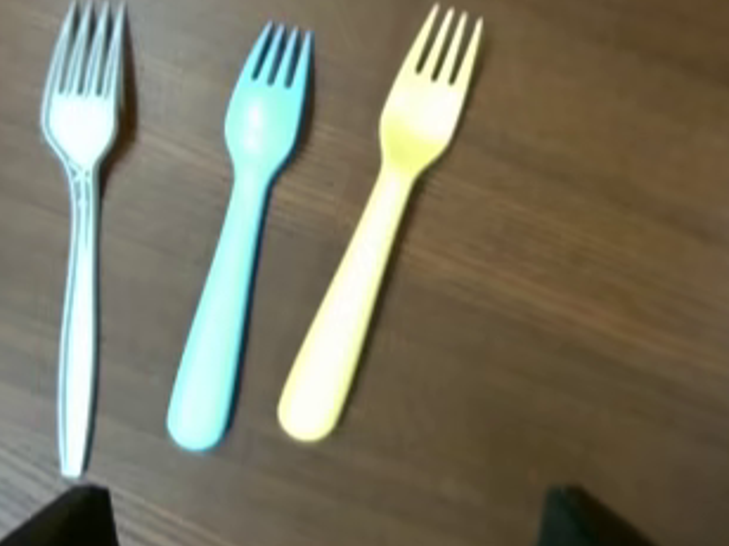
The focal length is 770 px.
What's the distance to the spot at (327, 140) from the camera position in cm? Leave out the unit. 27.9
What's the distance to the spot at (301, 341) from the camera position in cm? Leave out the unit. 28.5
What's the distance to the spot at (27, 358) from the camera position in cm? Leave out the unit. 29.1
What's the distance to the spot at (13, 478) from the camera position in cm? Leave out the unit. 29.6
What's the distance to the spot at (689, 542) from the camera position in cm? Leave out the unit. 28.4
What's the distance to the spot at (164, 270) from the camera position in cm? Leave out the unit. 28.6
